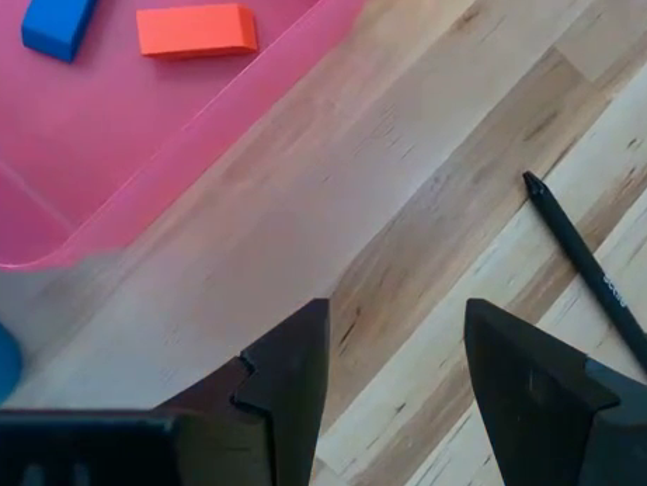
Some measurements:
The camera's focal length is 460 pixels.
the orange eraser at (207, 30) lateral offset relative to the gripper - left: 8cm
EE-frame vertical error the orange eraser at (207, 30) - up: 8cm
the blue eraser at (41, 27) along-axis offset from the jaw tips - 11cm
the pink bin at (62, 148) fingertip range - 17cm
end effector to the orange eraser at (207, 30) axial - 12cm
